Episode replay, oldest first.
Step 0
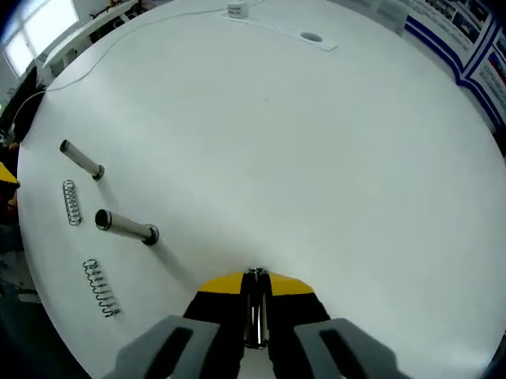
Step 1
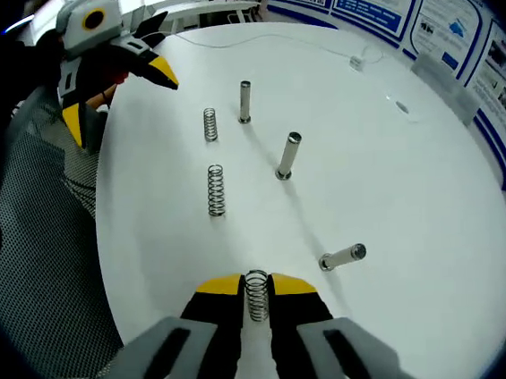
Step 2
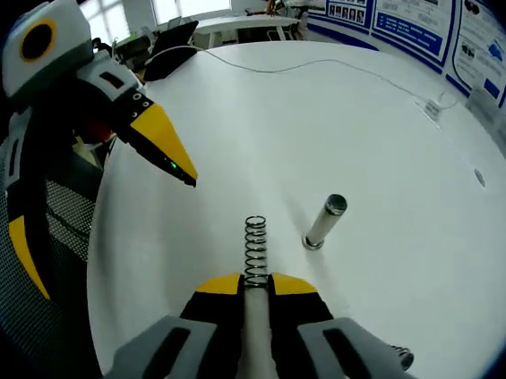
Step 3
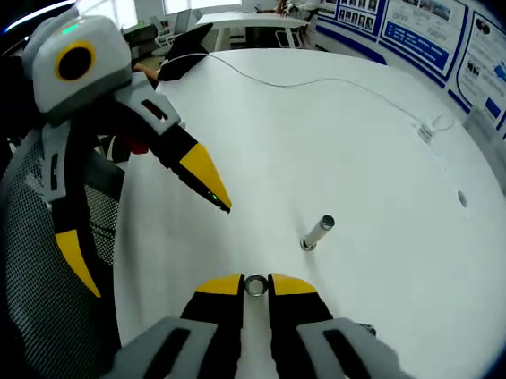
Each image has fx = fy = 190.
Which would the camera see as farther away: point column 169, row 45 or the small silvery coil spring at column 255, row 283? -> point column 169, row 45
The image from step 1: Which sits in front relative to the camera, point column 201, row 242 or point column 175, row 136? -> point column 201, row 242
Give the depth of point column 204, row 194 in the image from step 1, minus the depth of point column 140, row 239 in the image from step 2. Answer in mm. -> 43
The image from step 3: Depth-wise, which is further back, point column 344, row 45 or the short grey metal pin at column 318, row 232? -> point column 344, row 45
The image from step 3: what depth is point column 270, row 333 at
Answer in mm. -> 135
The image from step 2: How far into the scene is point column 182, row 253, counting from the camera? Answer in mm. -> 136
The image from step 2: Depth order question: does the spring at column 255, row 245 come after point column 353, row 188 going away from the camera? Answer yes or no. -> No.
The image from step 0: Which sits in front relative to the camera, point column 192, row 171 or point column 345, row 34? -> point column 192, row 171
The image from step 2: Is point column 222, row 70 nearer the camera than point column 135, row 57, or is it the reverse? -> point column 222, row 70
